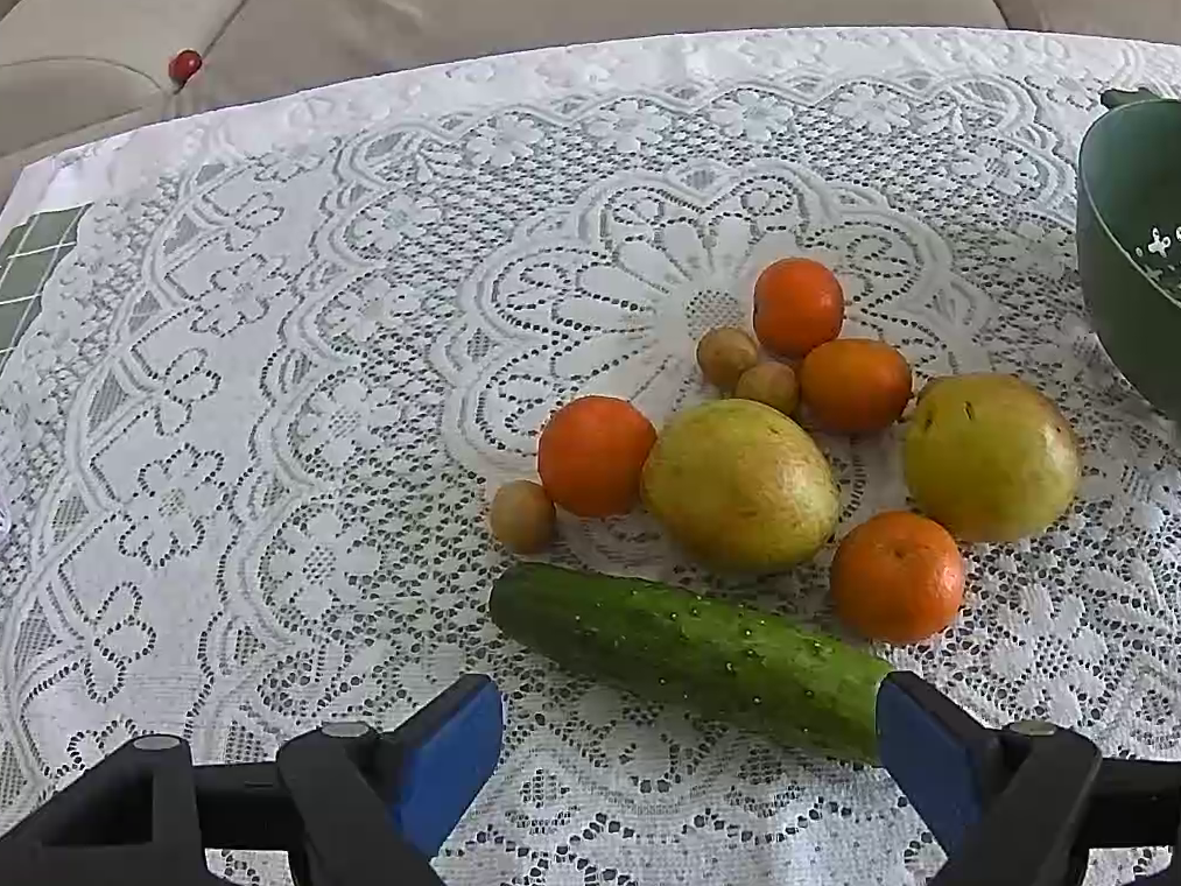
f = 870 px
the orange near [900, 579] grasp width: 0.047 m
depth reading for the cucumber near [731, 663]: 0.271 m
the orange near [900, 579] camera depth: 0.286 m
